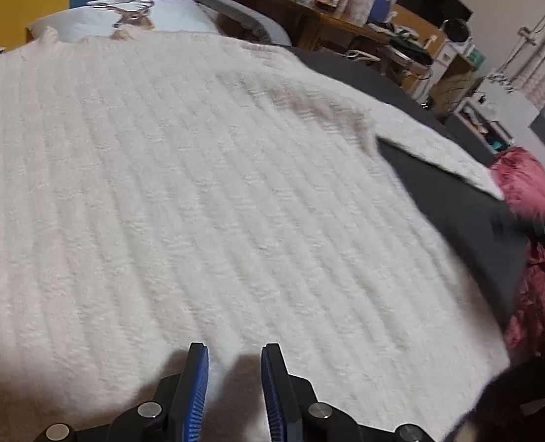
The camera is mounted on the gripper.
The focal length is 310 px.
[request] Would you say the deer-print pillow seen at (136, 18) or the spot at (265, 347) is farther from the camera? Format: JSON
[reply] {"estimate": "deer-print pillow seen at (136, 18)"}
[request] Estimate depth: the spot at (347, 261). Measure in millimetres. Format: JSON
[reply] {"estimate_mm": 184}
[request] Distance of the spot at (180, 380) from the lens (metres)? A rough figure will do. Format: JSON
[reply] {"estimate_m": 0.08}
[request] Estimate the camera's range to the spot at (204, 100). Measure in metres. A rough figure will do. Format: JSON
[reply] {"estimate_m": 0.25}
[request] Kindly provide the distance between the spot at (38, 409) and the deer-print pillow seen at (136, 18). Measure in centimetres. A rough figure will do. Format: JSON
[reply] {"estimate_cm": 82}
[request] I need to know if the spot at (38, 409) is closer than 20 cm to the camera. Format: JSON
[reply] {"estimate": true}
